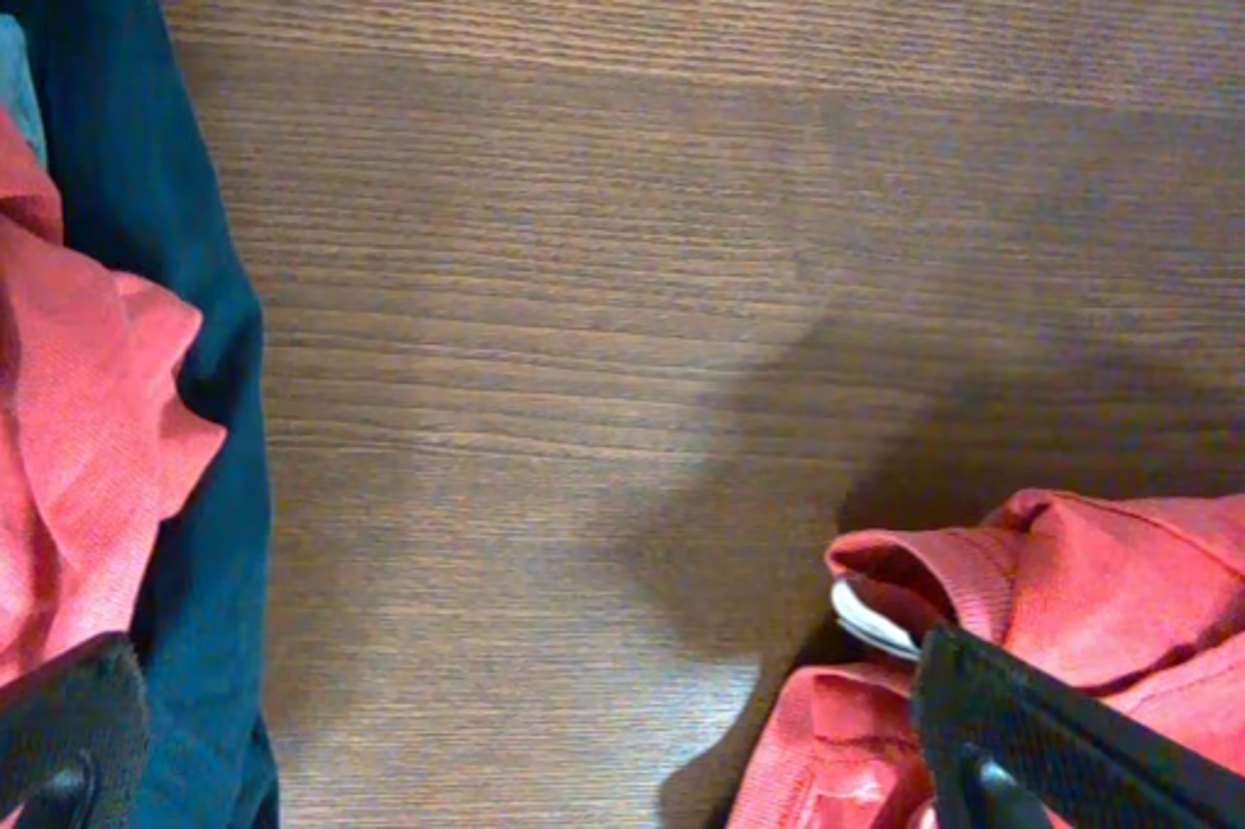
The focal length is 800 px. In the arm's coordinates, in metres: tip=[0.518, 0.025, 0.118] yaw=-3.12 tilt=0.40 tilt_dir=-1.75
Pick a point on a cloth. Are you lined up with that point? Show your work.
Cloth: at (1145, 597)
Going straight down, the gripper lands at: (493, 481)
Offset right in the image ≈ 0.148 m
Offset up in the image ≈ -0.018 m
Image right, in the arm's axes = (cos(yaw), sin(yaw)) = (cos(-3.12), sin(-3.12)) = (-1.000, -0.022)
Image up, in the arm's axes = (-sin(yaw), cos(yaw)) = (0.022, -1.000)
Move = offset right × image right + offset up × image up = 0.148 × (-1.000, -0.022) + (-0.018) × (0.022, -1.000) = (-0.148, 0.015) m
Target = tip + move = (0.518, 0.025) + (-0.148, 0.015) = (0.370, 0.040) m
Distance to move = √((-0.148)² + 0.015²) = 0.149 m
Lined up (within 0.02 m)? 0.149 ≥ 0.02, so no
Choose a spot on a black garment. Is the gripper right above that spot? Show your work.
Black garment: at (128, 152)
Going straight down, the gripper lands at: (493, 481)
Offset right in the image ≈ -0.079 m
Offset up in the image ≈ 0.079 m
Image right, in the arm's axes = (cos(yaw), sin(yaw)) = (cos(-3.12), sin(-3.12)) = (-1.000, -0.022)
Image up, in the arm's axes = (-sin(yaw), cos(yaw)) = (0.022, -1.000)
Move = offset right × image right + offset up × image up = -0.079 × (-1.000, -0.022) + 0.079 × (0.022, -1.000) = (0.081, -0.077) m
Target = tip + move = (0.518, 0.025) + (0.081, -0.077) = (0.599, -0.052) m
Distance to move = √(0.081² + (-0.077)²) = 0.112 m
Lined up (within 0.02 m)? 0.112 ≥ 0.02, so no
